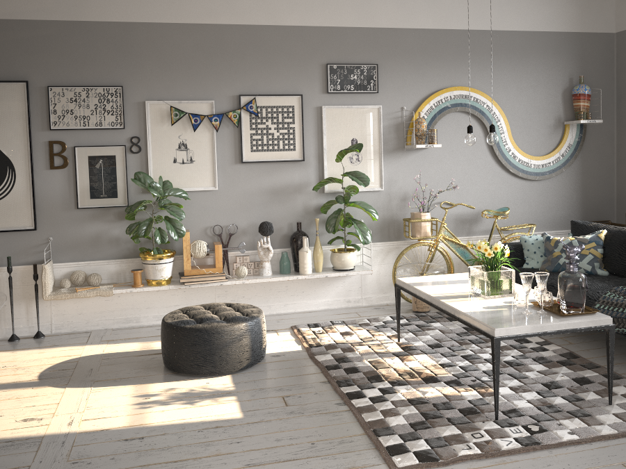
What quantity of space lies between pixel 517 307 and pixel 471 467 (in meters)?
1.11

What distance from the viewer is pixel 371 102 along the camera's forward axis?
572cm

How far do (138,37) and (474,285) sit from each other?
3.46 metres

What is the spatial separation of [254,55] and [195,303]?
2.28 metres

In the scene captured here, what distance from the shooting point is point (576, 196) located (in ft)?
20.8

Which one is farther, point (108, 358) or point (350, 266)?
point (350, 266)

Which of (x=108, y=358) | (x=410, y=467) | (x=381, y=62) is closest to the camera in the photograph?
(x=410, y=467)

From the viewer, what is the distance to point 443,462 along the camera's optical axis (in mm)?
2876

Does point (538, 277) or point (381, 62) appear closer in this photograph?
point (538, 277)

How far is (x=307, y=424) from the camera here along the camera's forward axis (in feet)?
11.1

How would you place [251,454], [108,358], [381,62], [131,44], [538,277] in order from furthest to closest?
[381,62] > [131,44] > [108,358] > [538,277] > [251,454]

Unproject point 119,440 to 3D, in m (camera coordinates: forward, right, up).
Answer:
(3.26, -1.00, -1.06)

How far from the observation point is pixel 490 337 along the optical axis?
3252mm

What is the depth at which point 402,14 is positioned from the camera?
5687 millimetres

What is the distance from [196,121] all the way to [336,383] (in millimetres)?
2653

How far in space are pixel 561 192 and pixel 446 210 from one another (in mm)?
1396

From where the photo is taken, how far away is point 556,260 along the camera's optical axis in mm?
5111

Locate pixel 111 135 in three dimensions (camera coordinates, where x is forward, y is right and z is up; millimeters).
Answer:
(5234, -1719, 850)

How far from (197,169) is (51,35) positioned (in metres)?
1.62

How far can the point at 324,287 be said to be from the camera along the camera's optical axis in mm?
5818

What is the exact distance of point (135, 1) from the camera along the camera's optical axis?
515 cm

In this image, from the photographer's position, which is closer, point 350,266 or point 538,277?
point 538,277

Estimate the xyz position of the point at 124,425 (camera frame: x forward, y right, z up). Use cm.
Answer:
(343, -102, -103)
